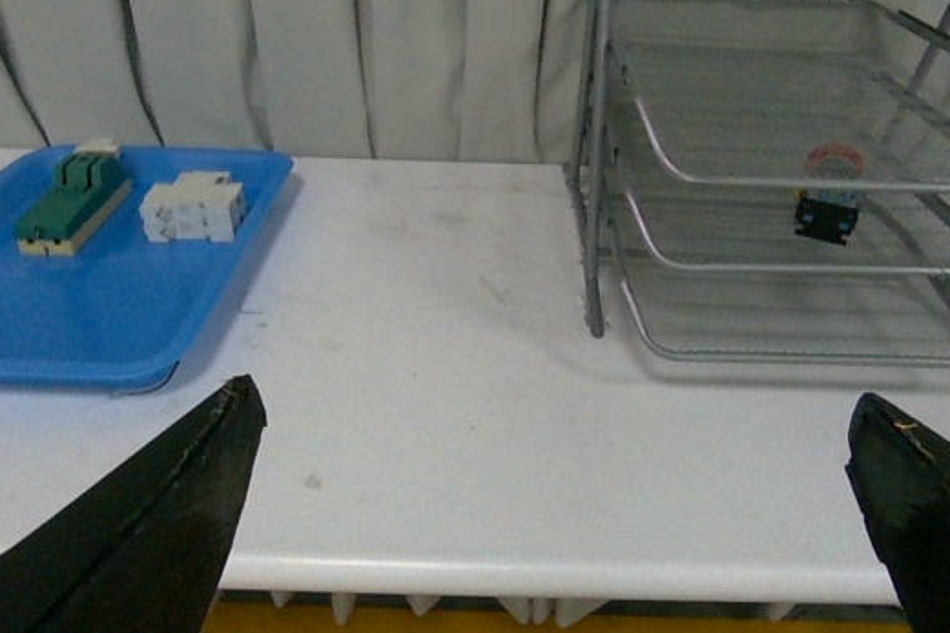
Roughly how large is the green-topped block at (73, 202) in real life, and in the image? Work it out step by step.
Actual size ≈ 12.1 cm
Edges: (25, 255), (117, 154)
Apparent size = sqrt((117 - 25)^2 + (255 - 154)^2) = 137 px
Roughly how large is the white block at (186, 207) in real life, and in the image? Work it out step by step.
Actual size ≈ 8.6 cm
Edges: (139, 207), (245, 207)
Apparent size = 245 - 139 = 106 px
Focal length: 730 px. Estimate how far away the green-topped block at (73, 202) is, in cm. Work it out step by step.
Depth = focal length * actual size / apparent size = 730 * 12.1 / 137 = 64.5 cm
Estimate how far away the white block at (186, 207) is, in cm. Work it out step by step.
Depth = focal length * actual size / apparent size = 730 * 8.6 / 106 = 59.2 cm
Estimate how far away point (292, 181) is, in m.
0.728
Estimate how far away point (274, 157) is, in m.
0.711
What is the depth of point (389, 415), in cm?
45.7
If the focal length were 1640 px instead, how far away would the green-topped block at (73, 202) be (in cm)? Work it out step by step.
Depth = focal length * actual size / apparent size = 1640 * 12.1 / 137 = 144.8 cm
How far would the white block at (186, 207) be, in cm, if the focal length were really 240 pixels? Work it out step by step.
Depth = focal length * actual size / apparent size = 240 * 8.6 / 106 = 19.5 cm
